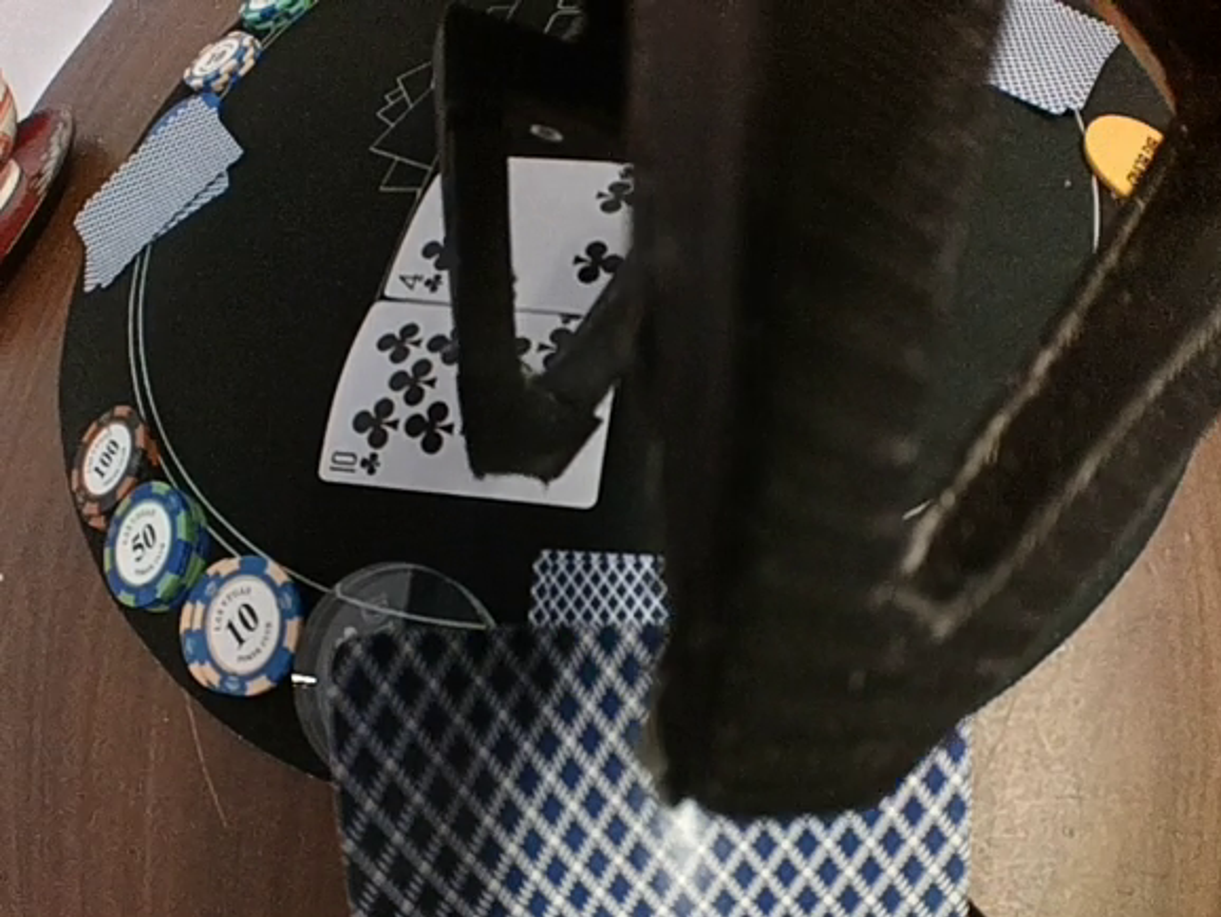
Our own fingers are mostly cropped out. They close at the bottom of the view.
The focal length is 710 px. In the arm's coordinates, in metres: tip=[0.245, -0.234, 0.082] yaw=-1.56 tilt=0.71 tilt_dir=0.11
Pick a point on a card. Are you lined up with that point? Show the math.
Card: pixel (391, 434)
Where the gripper would land if lowered straight down: (701, 896)
Offset right in the picture ≈ -0.094 m
Offset up in the picture ≈ 0.102 m
Picture right, in the arm's axes = (cos(yaw), sin(yaw)) = (cos(-1.56), sin(-1.56)) = (0.011, -1.000)
Picture up, in the arm's axes = (-sin(yaw), cos(yaw)) = (1.000, 0.011)
Move = offset right · picture right + offset up · picture up = -0.094 · (0.011, -1.000) + 0.102 · (1.000, 0.011) = (0.101, 0.095) m
Target = tip + move = (0.245, -0.234) + (0.101, 0.095) = (0.346, -0.139) m
Length of the move = √(0.101² + 0.095²) = 0.139 m
Lined up (within 0.02 m)? 0.139 ≥ 0.02, so no
